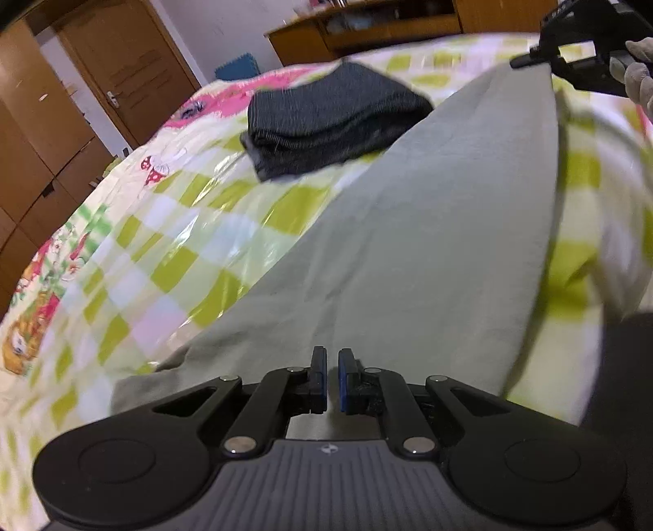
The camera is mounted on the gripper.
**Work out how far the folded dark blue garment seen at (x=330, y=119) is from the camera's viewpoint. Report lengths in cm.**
Maybe 30.2 cm.

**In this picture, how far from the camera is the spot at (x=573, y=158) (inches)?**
Roughly 6.5 in.

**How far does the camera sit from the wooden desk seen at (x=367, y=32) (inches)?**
Estimated at 35.1 in.

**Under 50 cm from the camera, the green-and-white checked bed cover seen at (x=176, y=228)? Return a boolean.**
True

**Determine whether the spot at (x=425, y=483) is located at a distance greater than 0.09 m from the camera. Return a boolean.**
False

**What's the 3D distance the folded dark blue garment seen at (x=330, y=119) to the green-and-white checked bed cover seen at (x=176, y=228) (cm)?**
roughly 23.9 cm

